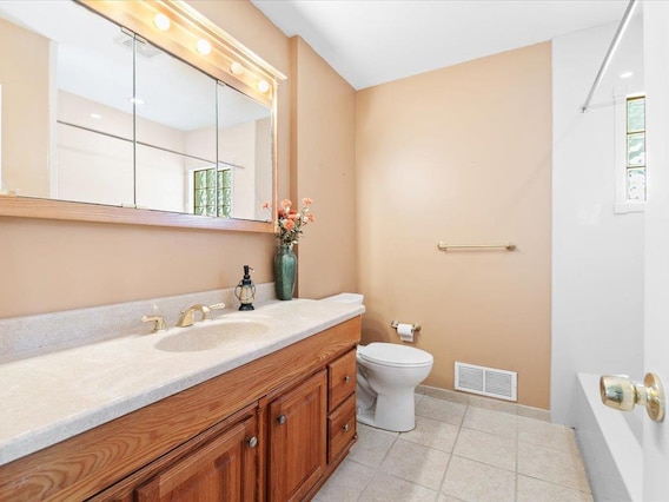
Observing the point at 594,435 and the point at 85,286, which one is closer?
the point at 85,286

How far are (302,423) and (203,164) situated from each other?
125 centimetres

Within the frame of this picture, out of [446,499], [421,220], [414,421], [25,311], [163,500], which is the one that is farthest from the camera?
[421,220]

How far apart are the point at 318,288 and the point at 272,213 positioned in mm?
644

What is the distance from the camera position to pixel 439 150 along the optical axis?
7.84 feet

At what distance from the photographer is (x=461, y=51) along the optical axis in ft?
7.15

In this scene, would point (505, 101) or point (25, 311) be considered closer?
point (25, 311)

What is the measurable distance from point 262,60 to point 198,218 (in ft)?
3.24

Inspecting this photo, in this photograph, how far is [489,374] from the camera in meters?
2.21

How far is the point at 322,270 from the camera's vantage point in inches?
89.0

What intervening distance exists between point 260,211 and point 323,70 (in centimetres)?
126

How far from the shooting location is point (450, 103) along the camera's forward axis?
2.35 m

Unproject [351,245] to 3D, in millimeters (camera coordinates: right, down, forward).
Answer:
(147, -45, 2670)

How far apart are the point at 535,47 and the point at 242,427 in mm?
2734

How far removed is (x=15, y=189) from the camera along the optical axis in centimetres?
95

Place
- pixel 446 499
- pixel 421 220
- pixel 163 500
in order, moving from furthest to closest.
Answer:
1. pixel 421 220
2. pixel 446 499
3. pixel 163 500

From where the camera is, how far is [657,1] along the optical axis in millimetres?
478

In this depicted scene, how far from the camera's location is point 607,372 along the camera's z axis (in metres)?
1.89

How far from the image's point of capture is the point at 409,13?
184 cm

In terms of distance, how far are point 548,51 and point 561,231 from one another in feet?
3.89

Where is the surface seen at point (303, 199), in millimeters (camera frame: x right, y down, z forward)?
(-199, -328, 2015)

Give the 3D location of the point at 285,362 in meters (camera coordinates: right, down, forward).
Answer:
(-0.18, 0.41, 1.16)

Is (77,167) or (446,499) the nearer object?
(77,167)
